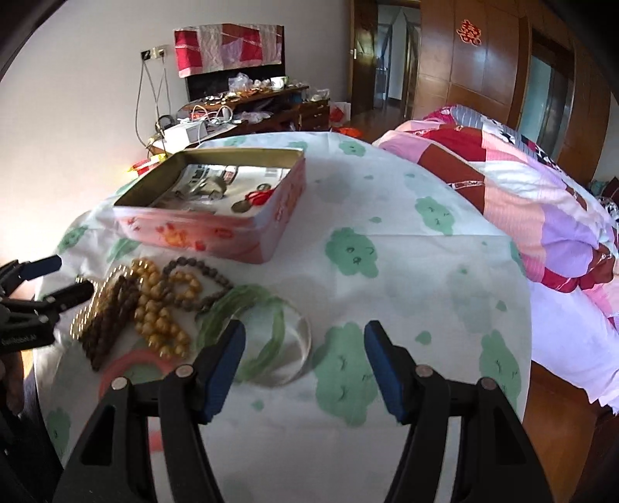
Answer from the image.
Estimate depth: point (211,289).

~186 millimeters.

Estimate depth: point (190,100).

~1133 millimeters.

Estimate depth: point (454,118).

~873 millimeters.

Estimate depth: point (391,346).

~89 millimeters.

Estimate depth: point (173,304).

~169 millimeters.

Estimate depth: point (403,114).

~3132 millimeters.

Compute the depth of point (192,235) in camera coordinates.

~196 millimeters.

